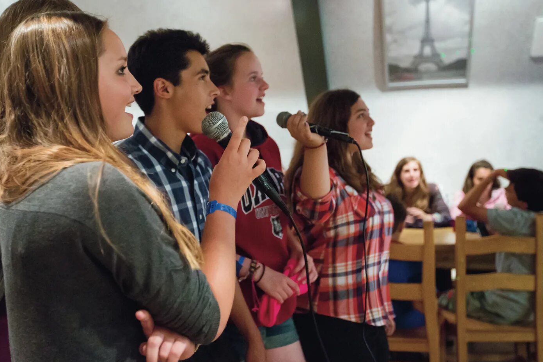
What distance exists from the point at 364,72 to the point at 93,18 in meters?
3.10

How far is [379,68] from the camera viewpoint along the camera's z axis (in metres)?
3.79

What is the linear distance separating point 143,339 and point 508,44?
349cm

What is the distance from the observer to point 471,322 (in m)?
2.47

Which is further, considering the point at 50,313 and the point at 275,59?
the point at 275,59

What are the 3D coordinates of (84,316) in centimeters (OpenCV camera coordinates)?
(-28, 20, 78)

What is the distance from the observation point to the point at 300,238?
4.42 feet

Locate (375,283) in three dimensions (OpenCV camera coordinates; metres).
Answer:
(0.37, 0.36, 1.86)

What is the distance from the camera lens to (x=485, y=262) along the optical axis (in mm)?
3215

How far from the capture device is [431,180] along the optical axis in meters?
4.07

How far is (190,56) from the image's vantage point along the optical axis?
4.81ft

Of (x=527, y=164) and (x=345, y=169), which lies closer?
(x=345, y=169)

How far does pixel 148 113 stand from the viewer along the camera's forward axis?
4.74ft

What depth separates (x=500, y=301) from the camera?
7.98 feet

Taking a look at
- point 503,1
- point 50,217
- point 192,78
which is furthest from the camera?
point 503,1

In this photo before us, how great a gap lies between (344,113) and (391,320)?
2.57 feet

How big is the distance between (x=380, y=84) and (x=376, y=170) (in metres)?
0.67

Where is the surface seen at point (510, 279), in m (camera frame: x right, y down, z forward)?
(1.04, 0.43, 2.31)

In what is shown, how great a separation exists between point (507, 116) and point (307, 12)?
5.42 feet

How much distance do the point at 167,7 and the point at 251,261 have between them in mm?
2414

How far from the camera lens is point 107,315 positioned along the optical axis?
31.4 inches

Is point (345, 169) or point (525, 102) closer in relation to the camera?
point (345, 169)

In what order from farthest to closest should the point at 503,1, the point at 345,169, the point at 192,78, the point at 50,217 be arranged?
the point at 503,1, the point at 345,169, the point at 192,78, the point at 50,217
